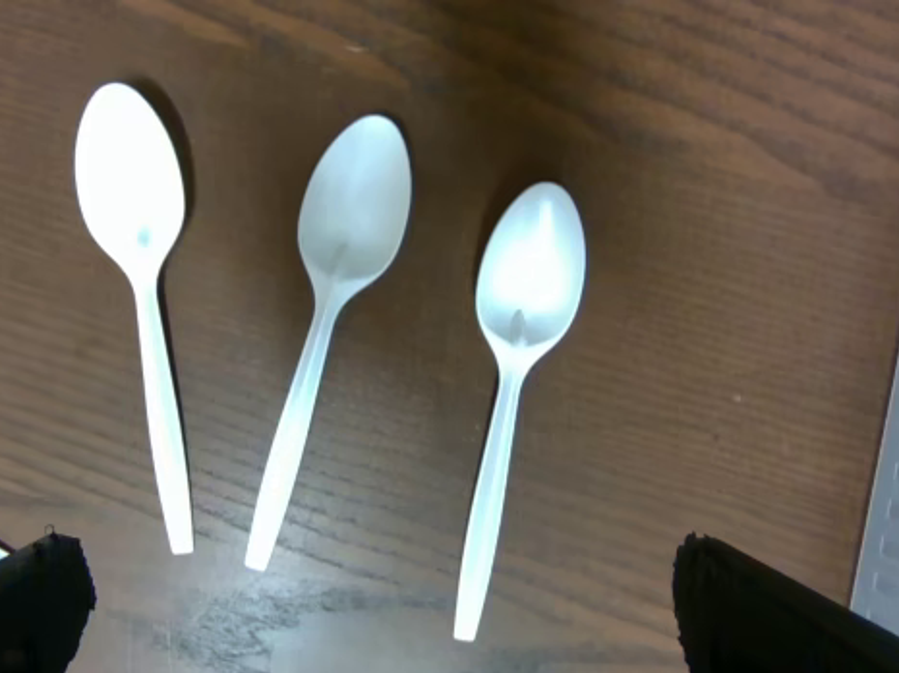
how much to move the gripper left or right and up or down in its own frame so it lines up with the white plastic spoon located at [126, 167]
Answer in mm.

The gripper should go 87 millimetres to the left and 33 millimetres up.

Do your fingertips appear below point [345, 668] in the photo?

No.

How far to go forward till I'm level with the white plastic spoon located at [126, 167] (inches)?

The white plastic spoon located at [126, 167]: 6.2 inches.

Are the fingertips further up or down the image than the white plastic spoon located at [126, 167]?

In the image, the fingertips appear further down.

